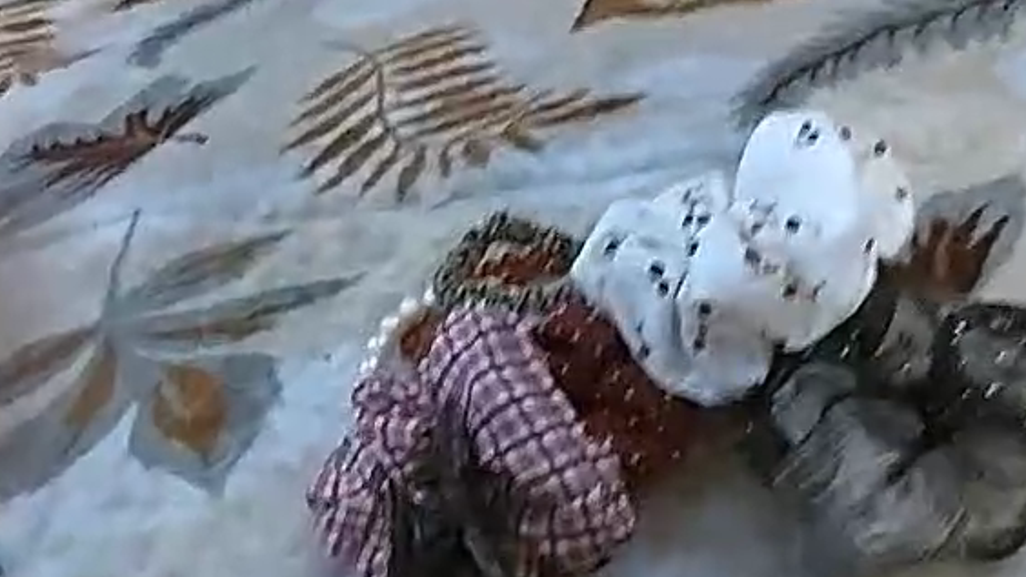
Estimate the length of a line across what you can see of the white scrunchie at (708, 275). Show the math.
Physical size ~ 7.9 cm
Edge pixels: (626, 341), (882, 142)
Size in the image = sqrt((882 - 626)**2 + (341 - 142)**2) = 324 px
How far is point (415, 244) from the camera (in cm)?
41.1
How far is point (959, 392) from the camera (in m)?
0.252
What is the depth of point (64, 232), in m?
0.460
